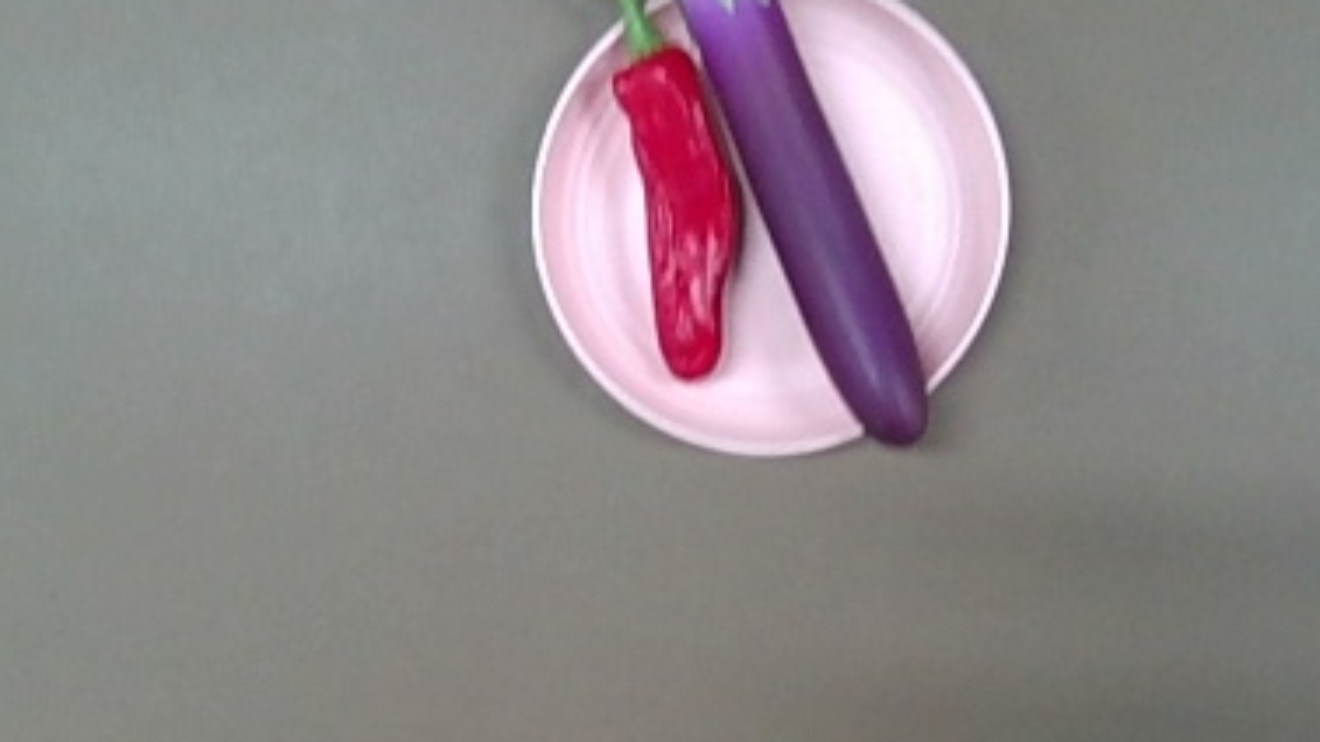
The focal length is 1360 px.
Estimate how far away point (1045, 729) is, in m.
0.618
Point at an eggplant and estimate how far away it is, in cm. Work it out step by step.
Location: (730, 5)
Opposite edges: (740, 157), (824, 123)
Span in the image = sqrt((824 - 740)^2 + (157 - 123)^2) = 91 px
Actual span: about 3.6 cm
Depth = focal length * actual span / span in the image = 1360 * 3.6 / 91 = 53.8 cm
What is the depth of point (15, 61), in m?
0.590
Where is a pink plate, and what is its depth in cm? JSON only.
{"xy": [901, 96], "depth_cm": 57.1}
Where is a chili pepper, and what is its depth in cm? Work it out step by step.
Location: (691, 190)
Opposite edges: (639, 165), (724, 146)
Span in the image = sqrt((724 - 639)^2 + (165 - 146)^2) = 87 px
Actual span: about 3.6 cm
Depth = focal length * actual span / span in the image = 1360 * 3.6 / 87 = 56.3 cm
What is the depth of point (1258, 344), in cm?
59.0
